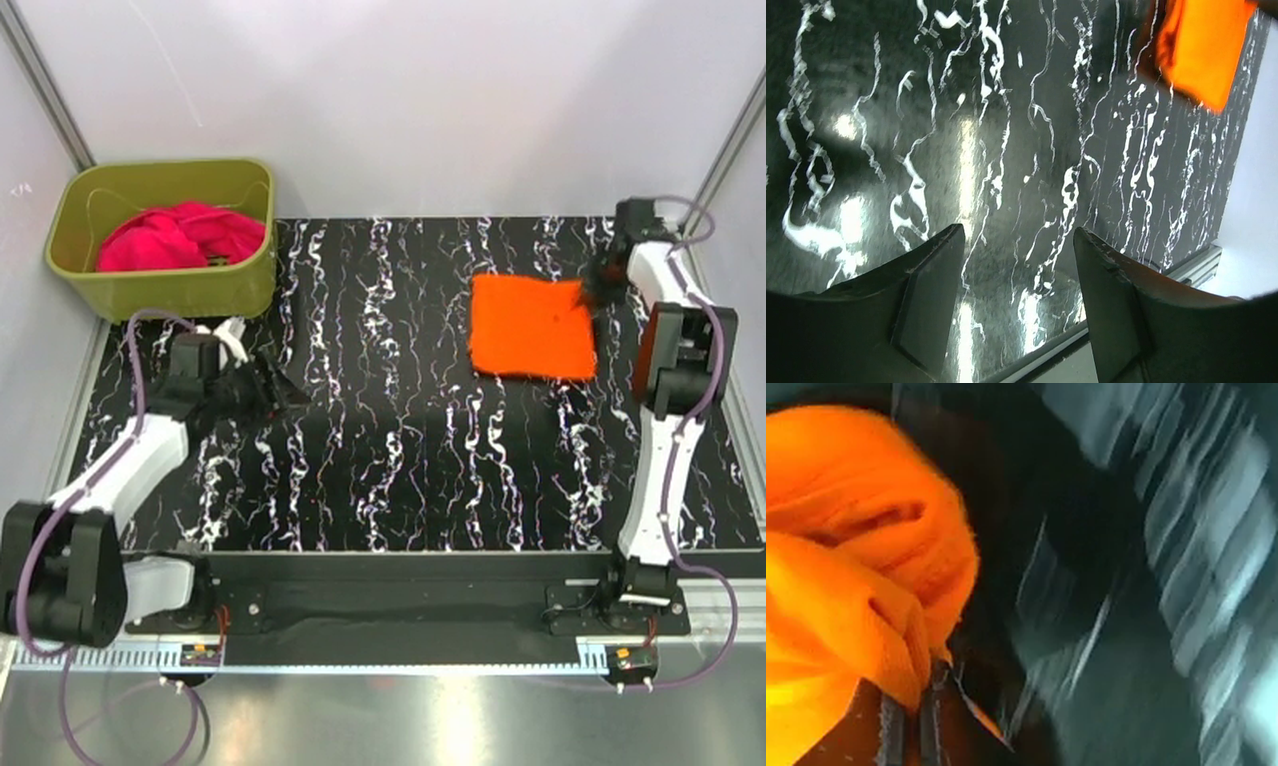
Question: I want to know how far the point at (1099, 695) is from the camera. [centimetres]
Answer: approx. 16.1 cm

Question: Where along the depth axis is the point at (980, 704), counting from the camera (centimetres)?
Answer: approx. 16.5 cm

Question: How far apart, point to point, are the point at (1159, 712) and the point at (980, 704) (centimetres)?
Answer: approx. 3.8 cm

